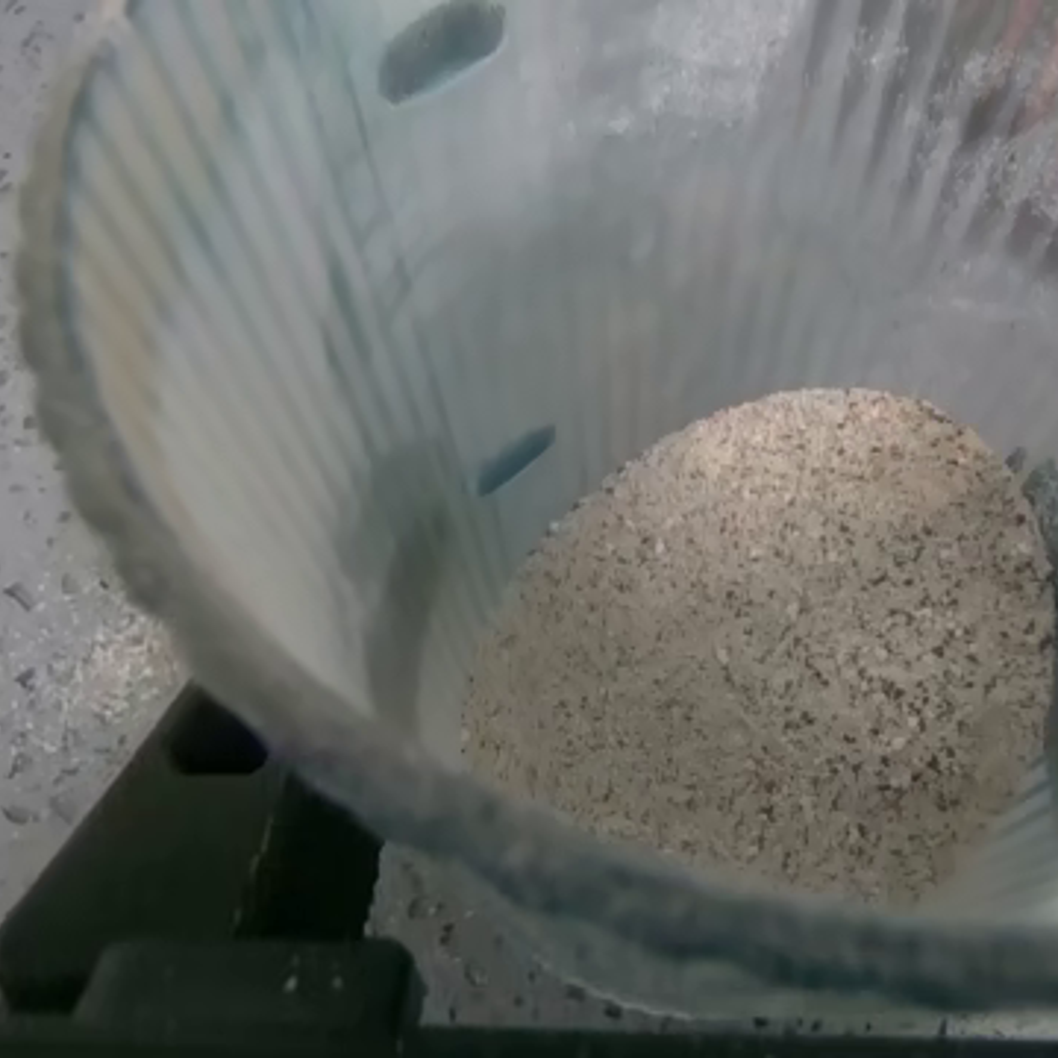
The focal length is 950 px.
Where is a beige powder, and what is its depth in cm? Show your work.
Pixel: (762, 671)
Edges: (523, 565), (1047, 689)
Size in the image = sqrt((1047 - 523)^2 + (689 - 565)^2) = 538 px
Actual size ≈ 8.2 cm
Depth = focal length * actual size / size in the image = 950 * 8.2 / 538 = 14.5 cm
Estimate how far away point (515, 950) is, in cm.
13.2
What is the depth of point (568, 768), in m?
0.138
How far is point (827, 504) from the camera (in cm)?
15.3
